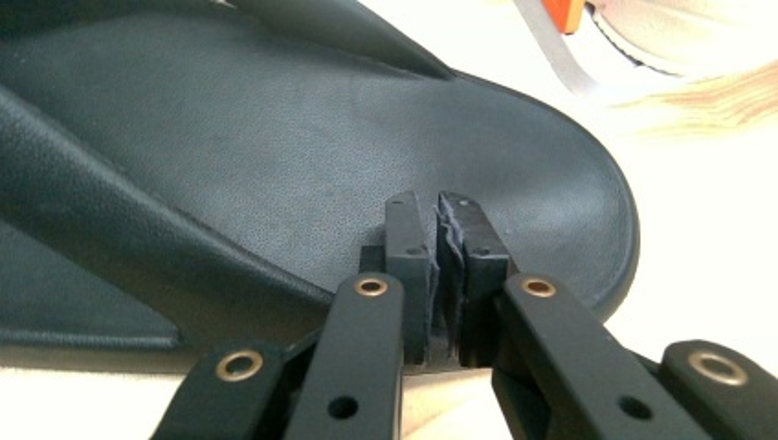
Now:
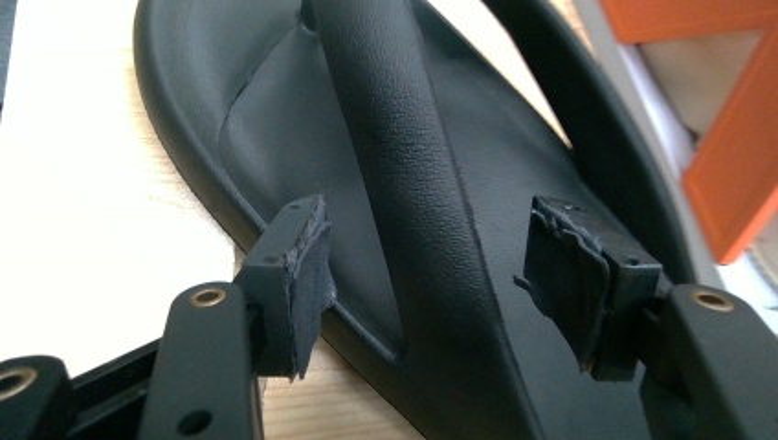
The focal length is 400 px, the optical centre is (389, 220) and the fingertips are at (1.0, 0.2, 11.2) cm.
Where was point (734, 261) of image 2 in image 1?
[577, 28]
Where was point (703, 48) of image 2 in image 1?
out of view
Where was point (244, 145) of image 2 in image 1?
out of view
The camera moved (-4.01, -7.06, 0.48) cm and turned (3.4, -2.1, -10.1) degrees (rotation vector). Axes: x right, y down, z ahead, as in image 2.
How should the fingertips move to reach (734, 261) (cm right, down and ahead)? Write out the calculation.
Match in image 1: (577, 28)
Lens distortion: small
Corrected for the turn = (577, 28) rotated by (-3.4, 2.1, 10.1) degrees = (619, 90)
Parallax in y = 90 - 261 = -171 px
Pixels from centre = 90 - 220 = -130 px
Depth = (focal length * move down - pixels from centre * move ahead) / parallax = (400 * (-7.06) - (-130) * 0.48) / (-171) = (-2824 - (-62.4)) / (-171) = -2761.6 / (-171) = 16.1 cm
Right of the camera: about 14.1 cm
Down from the camera: about 1.7 cm
From the fingertips = (right, down, depth) - fingertips = (14.1, 1.7, 16.1) - (1.0, 0.2, 11.2) = (13.1, 1.5, 4.9) cm
If I closed now, would that point be between the fingertips? no
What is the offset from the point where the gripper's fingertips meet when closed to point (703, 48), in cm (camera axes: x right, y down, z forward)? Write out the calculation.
Match in image 1: out of view, so can't triangulate
Depth by eye: about 15.7 cm
Right of the camera: about 12.5 cm
Down from the camera: about -6.8 cm
From the fingertips = (right, down, depth) - fingertips = (12.5, -6.8, 15.7) - (1.0, 0.2, 11.2) = (11.5, -7.0, 4.5) cm
If I closed now, would that point be between the fingertips? no
